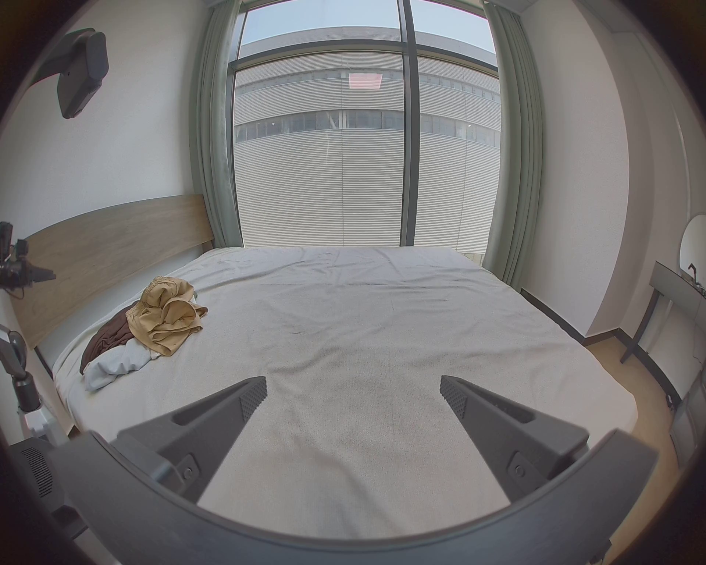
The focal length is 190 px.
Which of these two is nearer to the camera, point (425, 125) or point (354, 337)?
point (354, 337)

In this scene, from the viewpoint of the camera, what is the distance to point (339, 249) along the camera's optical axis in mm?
1292

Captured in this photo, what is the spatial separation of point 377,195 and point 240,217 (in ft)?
3.90

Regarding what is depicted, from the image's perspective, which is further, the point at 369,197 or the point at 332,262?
the point at 369,197

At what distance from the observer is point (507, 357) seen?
1.236 ft

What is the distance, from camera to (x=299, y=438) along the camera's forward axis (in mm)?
252

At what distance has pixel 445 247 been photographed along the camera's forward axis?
1437mm

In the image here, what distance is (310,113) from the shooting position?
1.15 metres

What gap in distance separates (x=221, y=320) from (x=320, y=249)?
875 mm

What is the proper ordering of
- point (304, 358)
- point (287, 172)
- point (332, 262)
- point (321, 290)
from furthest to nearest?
point (287, 172)
point (332, 262)
point (321, 290)
point (304, 358)

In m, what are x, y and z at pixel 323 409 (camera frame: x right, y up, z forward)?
(-0.053, -0.229, 0.303)

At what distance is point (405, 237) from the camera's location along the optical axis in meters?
1.42

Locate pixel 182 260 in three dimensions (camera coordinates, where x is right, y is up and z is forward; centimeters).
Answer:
(-126.8, 16.5, 112.2)

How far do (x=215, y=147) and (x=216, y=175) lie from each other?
0.714 feet

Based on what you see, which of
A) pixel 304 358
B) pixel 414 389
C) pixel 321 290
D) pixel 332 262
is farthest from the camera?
pixel 332 262

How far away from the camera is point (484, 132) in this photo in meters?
1.05

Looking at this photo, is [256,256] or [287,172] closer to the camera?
[256,256]

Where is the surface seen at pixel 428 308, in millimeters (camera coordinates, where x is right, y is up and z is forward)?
(254, -87, 609)

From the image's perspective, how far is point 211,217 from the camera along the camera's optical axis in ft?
4.22

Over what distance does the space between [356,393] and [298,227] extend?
1.44 metres

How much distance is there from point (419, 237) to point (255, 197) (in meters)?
1.39

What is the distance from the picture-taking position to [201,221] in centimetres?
123.2

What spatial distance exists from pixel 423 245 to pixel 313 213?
922 millimetres
